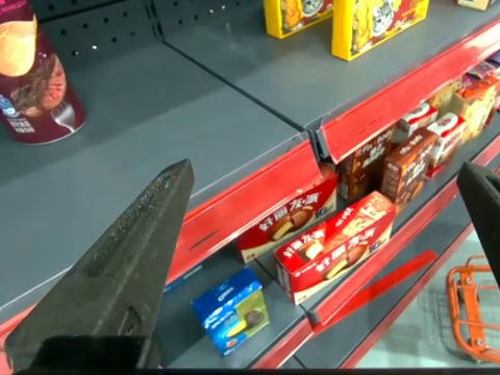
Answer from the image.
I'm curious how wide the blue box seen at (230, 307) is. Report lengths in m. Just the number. 0.090
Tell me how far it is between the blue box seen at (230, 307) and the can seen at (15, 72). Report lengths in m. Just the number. 0.359
